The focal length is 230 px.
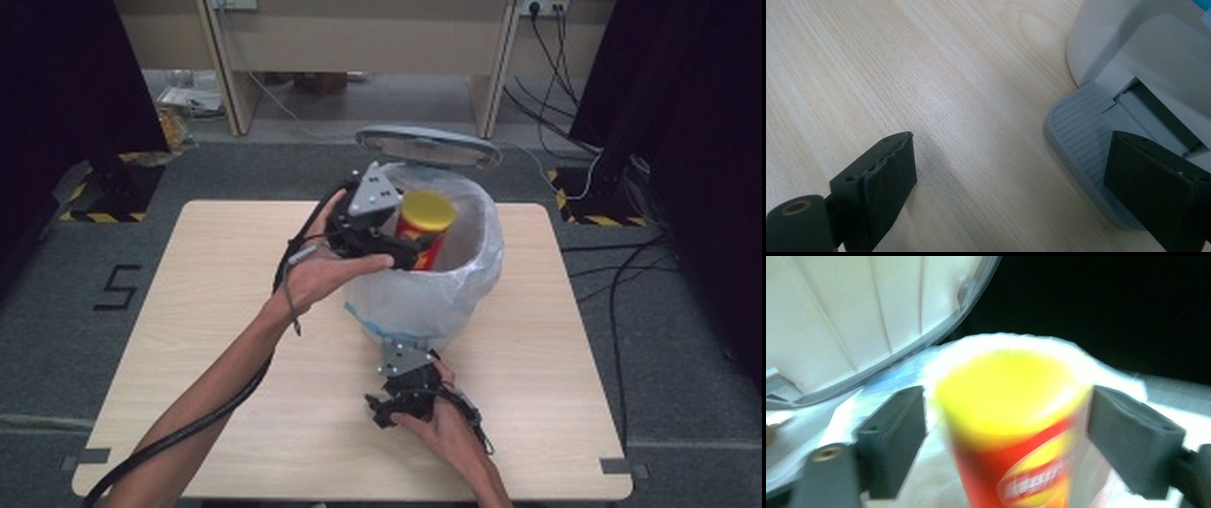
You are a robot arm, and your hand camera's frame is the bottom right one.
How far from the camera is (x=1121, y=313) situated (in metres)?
0.419

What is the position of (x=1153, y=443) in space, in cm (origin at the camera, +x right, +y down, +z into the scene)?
(4.8, 1.8, 6.6)

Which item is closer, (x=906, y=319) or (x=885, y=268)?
(x=885, y=268)

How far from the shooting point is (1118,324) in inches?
17.11

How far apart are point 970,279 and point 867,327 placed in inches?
3.69

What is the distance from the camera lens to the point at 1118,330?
44.3 cm

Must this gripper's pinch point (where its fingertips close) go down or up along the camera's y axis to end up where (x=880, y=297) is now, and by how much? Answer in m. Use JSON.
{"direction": "up", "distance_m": 0.062}

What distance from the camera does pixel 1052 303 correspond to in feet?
1.497

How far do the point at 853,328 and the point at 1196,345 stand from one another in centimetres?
53.3

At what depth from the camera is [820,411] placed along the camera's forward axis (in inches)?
66.56

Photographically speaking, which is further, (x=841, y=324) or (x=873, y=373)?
(x=873, y=373)

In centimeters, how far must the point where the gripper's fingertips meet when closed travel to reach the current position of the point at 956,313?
14.6

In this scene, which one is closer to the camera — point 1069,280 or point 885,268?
point 885,268

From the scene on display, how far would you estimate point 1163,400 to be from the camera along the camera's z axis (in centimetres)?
46.2

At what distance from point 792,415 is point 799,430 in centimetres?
25.0

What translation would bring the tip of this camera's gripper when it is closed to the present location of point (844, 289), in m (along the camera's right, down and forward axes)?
(-0.088, -0.059, 0.010)

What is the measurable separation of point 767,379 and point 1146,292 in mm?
489

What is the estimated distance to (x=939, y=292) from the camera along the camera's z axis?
188 mm

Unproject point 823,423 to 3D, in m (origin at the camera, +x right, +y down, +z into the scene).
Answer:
(-1.155, 0.288, 1.577)

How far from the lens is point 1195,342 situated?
40.6cm

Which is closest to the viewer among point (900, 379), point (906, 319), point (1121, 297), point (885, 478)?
point (885, 478)

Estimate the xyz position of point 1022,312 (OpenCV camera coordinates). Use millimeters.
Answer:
(74, -152, 494)

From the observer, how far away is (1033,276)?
436mm

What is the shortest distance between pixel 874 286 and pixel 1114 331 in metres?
0.447

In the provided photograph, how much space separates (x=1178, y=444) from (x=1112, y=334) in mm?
449

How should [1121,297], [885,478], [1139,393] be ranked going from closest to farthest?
[885,478], [1139,393], [1121,297]

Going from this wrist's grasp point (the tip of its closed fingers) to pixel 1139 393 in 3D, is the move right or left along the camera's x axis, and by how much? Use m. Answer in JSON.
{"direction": "right", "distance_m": 0.094}
